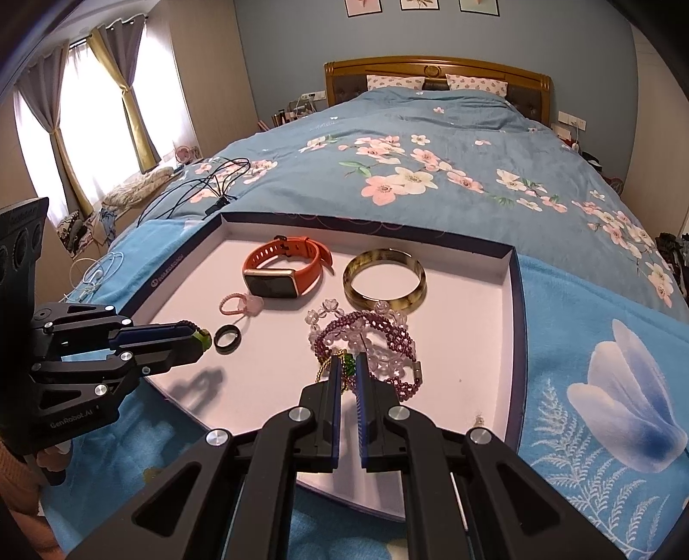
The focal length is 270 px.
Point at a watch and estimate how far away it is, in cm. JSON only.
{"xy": [266, 282], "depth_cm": 19.1}
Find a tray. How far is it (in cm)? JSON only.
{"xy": [467, 329], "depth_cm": 16.2}
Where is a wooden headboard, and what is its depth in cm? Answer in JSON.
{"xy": [345, 76], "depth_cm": 159.5}
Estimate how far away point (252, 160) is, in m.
0.864
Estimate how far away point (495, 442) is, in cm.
6.0
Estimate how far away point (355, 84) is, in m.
1.598
